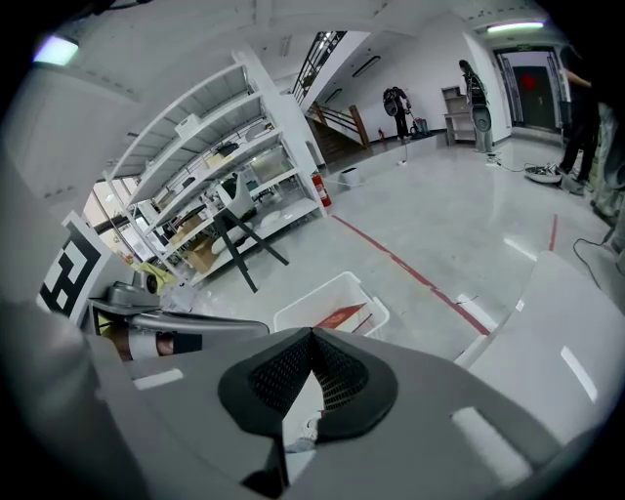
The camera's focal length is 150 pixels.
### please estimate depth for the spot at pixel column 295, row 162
151.7 cm

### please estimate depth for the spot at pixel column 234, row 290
128.2 cm

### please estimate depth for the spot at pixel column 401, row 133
265.6 cm

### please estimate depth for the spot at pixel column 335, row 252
105.2 cm

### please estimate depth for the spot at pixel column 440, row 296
49.2 cm

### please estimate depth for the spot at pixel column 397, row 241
84.9 cm

